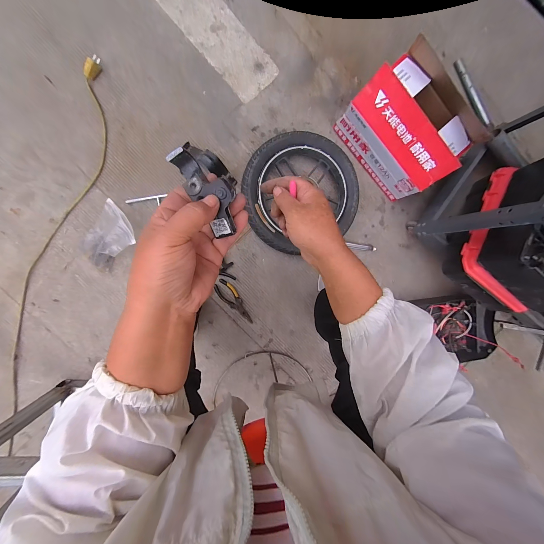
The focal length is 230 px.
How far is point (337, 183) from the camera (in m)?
0.686
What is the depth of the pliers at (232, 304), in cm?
75.9
